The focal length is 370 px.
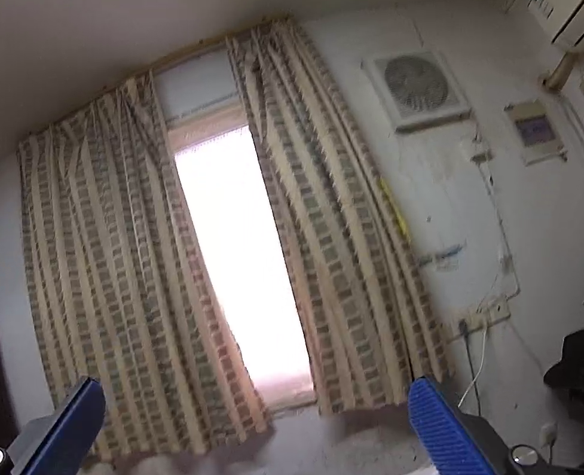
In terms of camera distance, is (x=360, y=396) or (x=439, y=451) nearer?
(x=439, y=451)

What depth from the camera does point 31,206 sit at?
4.343ft

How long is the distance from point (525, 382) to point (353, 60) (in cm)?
141.5

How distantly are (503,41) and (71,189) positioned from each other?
6.744ft

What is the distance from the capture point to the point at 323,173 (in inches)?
46.24

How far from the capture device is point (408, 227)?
1.257 m

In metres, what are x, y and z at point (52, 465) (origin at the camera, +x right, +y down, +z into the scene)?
(-0.058, 0.055, 0.063)

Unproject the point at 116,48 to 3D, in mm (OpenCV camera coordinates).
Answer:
(-680, -786, 1226)

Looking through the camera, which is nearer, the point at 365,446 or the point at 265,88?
the point at 365,446

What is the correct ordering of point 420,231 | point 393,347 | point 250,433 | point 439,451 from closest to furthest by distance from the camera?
point 439,451
point 393,347
point 250,433
point 420,231

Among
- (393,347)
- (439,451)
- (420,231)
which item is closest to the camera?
(439,451)

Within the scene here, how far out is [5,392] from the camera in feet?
4.015

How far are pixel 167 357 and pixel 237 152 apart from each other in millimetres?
766

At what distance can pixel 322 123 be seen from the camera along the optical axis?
1197mm

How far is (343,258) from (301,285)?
0.158m

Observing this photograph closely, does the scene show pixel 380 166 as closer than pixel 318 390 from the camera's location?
No

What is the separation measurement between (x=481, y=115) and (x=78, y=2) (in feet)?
5.148

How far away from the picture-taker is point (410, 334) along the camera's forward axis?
1058 mm

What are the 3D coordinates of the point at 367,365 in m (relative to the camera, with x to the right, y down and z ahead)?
(0.231, 0.377, 1.041)

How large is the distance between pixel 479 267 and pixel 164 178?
3.898 ft

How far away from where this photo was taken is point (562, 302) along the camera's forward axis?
113.9cm

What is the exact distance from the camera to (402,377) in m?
1.008

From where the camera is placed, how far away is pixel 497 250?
121.3 cm
